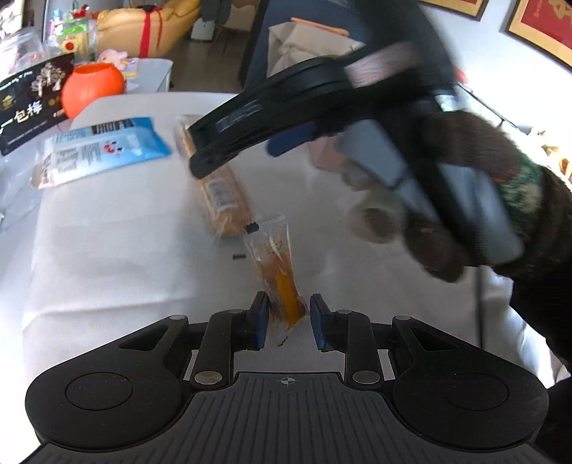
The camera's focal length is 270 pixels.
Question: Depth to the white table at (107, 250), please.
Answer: 16.3 centimetres.

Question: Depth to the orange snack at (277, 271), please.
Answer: 14.2 centimetres.

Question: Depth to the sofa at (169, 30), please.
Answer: 119.8 centimetres.

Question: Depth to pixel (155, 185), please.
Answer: 21.8 centimetres.

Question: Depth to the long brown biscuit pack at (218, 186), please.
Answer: 19.6 centimetres.

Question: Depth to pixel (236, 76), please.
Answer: 204.7 centimetres.

